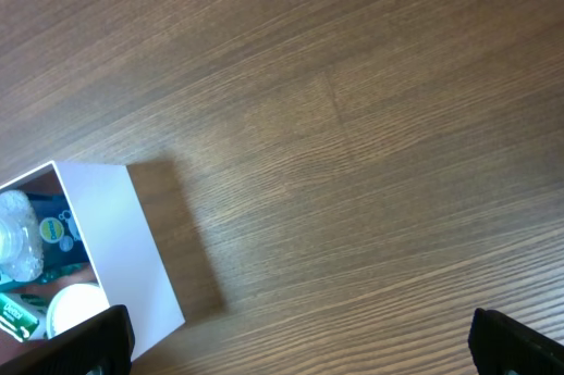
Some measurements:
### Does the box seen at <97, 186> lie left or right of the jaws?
left

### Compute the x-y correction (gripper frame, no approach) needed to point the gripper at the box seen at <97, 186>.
20.9 centimeters to the left / 6.3 centimeters down.

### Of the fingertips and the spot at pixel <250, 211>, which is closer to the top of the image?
The spot at pixel <250, 211>.

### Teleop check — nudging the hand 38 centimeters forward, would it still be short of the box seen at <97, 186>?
No.

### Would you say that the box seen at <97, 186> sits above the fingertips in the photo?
Yes.

